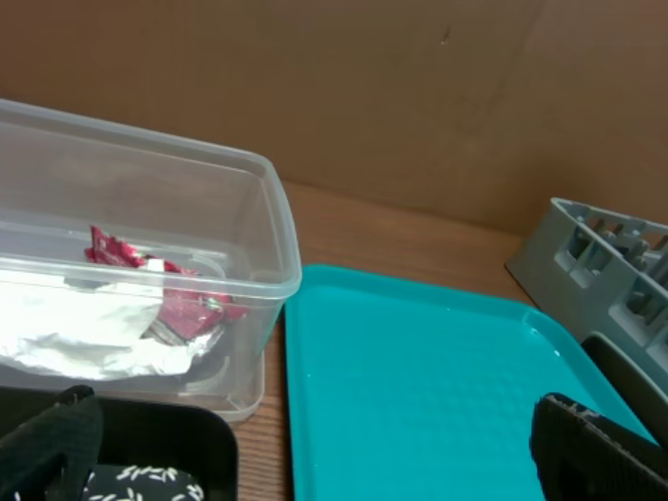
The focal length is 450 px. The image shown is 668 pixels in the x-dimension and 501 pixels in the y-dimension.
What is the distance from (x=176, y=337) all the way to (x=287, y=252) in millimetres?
89

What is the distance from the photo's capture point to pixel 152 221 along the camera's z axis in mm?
384

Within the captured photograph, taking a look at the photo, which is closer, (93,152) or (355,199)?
(93,152)

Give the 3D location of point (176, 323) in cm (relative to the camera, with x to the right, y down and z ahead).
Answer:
(-9.8, 4.5, 27.7)

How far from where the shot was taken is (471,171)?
64.6cm

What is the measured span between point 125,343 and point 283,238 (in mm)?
110

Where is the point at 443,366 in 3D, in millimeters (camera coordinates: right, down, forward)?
(91, 97, 381)

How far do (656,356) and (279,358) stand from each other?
33.3 centimetres

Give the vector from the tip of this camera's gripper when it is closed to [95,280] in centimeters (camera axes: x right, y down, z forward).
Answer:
(-10.6, -2.0, 10.9)

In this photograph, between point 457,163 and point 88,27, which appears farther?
point 457,163

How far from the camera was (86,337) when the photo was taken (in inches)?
9.72

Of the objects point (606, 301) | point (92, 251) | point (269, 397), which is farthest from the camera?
point (606, 301)

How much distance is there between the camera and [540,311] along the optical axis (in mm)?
533

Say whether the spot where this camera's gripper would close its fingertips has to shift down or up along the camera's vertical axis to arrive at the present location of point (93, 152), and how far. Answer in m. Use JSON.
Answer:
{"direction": "up", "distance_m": 0.109}

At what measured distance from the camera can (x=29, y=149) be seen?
327mm

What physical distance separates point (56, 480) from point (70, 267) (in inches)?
5.50

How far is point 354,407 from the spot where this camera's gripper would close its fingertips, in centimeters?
23.2

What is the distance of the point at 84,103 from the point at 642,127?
2.434 feet

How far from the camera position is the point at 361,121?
1.922 ft

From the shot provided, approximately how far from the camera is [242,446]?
26.5 centimetres

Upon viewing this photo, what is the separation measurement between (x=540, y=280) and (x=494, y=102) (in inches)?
9.34

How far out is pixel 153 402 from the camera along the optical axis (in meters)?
0.218

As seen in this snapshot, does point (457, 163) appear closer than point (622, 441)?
No

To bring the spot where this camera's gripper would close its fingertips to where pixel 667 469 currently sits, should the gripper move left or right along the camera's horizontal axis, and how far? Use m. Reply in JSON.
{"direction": "right", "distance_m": 0.051}

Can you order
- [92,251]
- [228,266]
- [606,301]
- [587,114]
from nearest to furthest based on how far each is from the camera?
[92,251]
[228,266]
[606,301]
[587,114]

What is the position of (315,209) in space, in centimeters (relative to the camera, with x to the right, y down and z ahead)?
(-2.4, -5.1, 56.8)

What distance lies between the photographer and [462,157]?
0.632 m
